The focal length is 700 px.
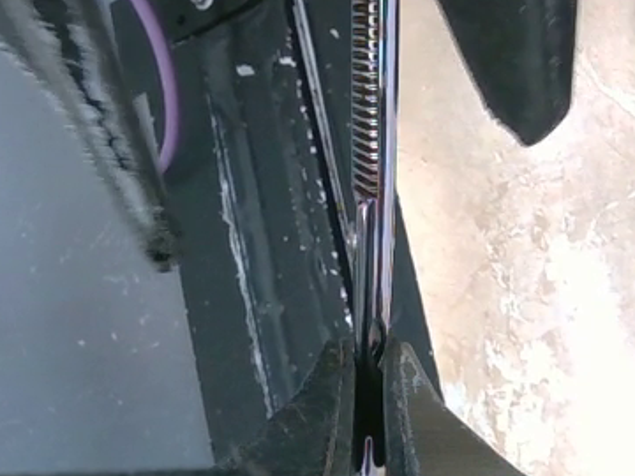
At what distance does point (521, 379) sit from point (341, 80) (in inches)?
7.08

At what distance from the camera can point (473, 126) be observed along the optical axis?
327 mm

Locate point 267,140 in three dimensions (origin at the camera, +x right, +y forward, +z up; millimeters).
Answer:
(-27, 392, 54)

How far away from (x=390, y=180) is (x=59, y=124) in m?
0.424

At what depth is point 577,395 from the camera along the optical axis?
29.6cm

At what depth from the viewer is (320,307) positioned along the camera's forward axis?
14.64 inches

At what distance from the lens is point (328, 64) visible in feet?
1.234

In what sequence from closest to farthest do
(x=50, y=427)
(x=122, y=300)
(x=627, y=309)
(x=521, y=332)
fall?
(x=627, y=309)
(x=521, y=332)
(x=122, y=300)
(x=50, y=427)

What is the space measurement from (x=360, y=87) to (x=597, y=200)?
0.688ft

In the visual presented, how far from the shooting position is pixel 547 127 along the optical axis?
0.101 m

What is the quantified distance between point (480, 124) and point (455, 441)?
259 millimetres

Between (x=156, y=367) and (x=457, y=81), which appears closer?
(x=457, y=81)

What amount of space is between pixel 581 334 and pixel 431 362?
7.6 centimetres

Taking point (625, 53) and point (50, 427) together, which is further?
point (50, 427)

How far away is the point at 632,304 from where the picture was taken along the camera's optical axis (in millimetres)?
283

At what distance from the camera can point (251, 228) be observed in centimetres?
39.6

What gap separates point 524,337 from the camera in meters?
0.311

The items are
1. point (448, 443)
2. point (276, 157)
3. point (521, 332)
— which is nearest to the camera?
point (448, 443)

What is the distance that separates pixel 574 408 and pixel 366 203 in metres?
0.221

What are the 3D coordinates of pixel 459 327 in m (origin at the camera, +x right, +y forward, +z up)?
(0.069, 0.329, -0.043)

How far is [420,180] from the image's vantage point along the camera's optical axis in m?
0.343

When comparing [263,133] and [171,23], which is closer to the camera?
[263,133]

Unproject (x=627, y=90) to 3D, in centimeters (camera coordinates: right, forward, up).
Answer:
(13.1, 28.6, 6.3)
